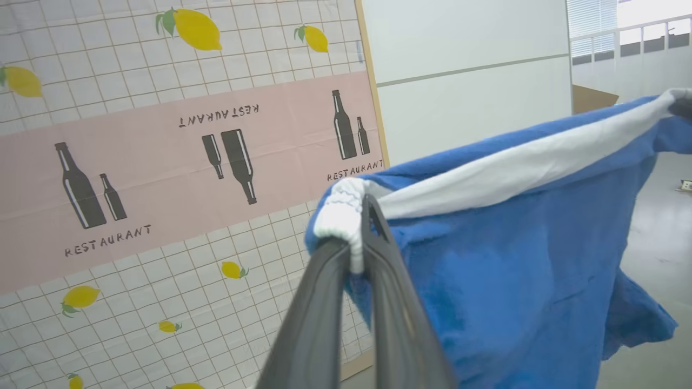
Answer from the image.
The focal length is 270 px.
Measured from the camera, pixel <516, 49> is 970mm away.
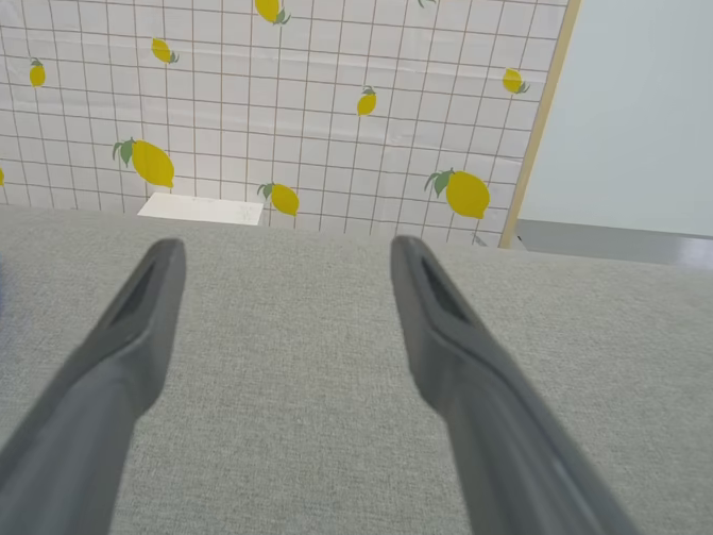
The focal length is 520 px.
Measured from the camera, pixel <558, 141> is 1141mm away.
